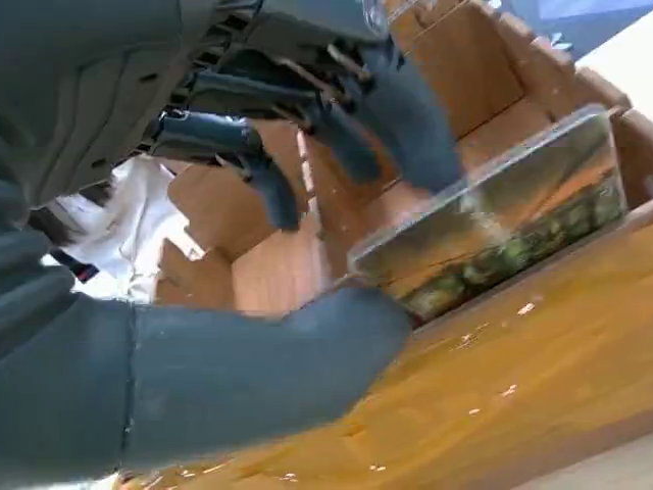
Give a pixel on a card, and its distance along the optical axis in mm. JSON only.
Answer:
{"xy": [514, 218], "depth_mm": 88}

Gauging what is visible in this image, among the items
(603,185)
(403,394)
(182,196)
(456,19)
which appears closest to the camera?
(603,185)

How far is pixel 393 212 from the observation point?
20.8cm

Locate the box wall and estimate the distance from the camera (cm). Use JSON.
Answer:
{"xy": [626, 327], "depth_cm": 10.1}

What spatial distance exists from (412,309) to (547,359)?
37 mm

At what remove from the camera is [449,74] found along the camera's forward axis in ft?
0.635

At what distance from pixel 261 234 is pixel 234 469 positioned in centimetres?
15.3

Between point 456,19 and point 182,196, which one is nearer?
point 456,19

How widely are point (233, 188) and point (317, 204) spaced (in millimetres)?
98

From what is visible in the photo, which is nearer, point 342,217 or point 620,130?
point 620,130

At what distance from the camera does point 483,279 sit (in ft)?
0.328

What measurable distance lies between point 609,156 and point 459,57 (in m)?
0.129

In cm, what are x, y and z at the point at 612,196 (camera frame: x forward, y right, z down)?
(8.6, 5.8, -1.0)

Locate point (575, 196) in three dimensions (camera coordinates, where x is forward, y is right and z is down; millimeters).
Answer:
(85, 50, -10)

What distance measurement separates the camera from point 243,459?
0.437 ft

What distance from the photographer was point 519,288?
99 mm

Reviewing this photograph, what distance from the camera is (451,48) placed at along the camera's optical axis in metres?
0.188

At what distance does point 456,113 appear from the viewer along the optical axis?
0.202 metres

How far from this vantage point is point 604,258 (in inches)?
3.69
